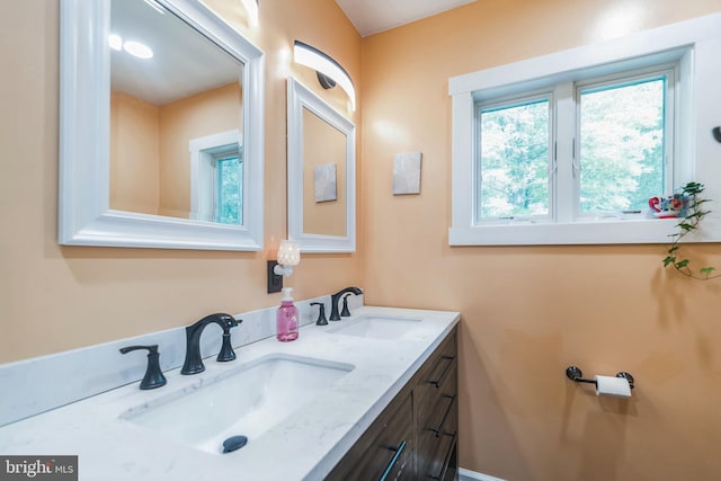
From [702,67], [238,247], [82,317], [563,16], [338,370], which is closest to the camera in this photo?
[82,317]

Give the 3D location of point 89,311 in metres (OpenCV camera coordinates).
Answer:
(-0.58, 0.15, 0.66)

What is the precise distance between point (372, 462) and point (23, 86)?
3.24ft

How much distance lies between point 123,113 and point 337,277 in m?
1.09

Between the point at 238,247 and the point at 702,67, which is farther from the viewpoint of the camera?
the point at 702,67

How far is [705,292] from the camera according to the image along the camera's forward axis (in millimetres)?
1182

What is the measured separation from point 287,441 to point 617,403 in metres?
1.50

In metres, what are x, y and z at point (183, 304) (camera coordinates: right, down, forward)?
(-0.48, 0.18, 0.84)

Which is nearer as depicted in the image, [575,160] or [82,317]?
[82,317]

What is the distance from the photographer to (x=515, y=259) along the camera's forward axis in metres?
1.47

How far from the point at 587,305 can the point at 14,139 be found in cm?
187

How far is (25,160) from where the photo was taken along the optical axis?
575mm

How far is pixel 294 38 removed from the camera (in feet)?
4.27

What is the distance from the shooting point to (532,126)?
155 cm

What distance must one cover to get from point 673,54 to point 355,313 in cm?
178

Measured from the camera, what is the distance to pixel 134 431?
524mm

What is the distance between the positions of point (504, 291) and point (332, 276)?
844 millimetres

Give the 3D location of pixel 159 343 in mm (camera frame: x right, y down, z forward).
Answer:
(-503, 256, 768)

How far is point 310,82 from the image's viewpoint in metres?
1.39

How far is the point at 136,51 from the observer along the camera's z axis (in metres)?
0.76

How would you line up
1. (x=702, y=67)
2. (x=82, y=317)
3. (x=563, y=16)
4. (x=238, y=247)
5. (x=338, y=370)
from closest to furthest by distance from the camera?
(x=82, y=317) → (x=338, y=370) → (x=238, y=247) → (x=702, y=67) → (x=563, y=16)

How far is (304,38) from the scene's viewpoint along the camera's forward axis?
4.50 ft
